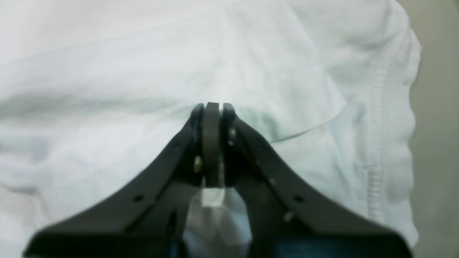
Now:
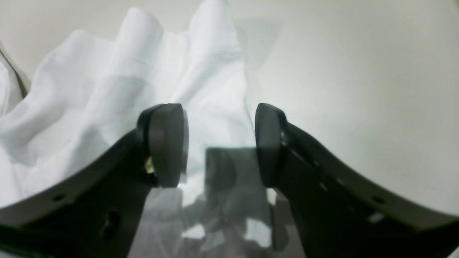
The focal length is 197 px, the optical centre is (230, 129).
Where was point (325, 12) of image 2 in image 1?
out of view
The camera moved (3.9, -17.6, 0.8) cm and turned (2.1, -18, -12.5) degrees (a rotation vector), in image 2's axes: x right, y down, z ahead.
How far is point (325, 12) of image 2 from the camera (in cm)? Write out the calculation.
Same point in image 1: out of view, so can't triangulate
Depth ≈ 14.4 cm
